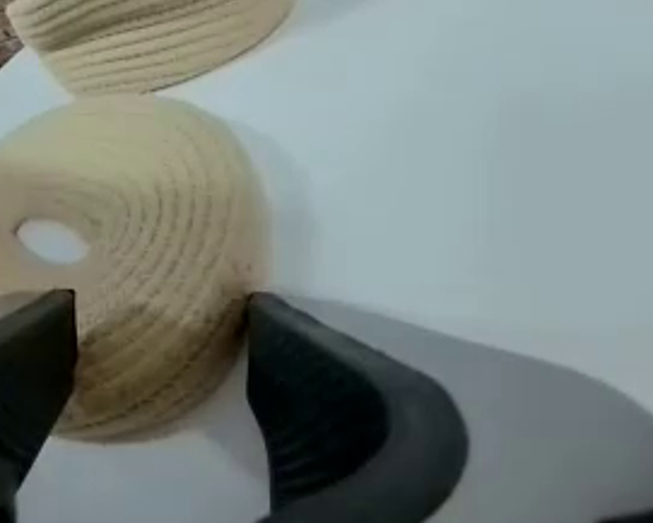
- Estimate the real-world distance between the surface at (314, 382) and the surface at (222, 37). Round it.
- About 7 inches apart.
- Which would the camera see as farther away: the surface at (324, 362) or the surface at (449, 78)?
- Probably the surface at (449, 78).
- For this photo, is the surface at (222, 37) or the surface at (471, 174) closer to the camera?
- The surface at (471, 174) is nearer.
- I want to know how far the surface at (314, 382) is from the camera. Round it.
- 3 inches from the camera.
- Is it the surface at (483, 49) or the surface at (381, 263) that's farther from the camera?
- The surface at (483, 49), it's more distant.
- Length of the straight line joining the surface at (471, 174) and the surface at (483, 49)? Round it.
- Estimated: 3 inches.
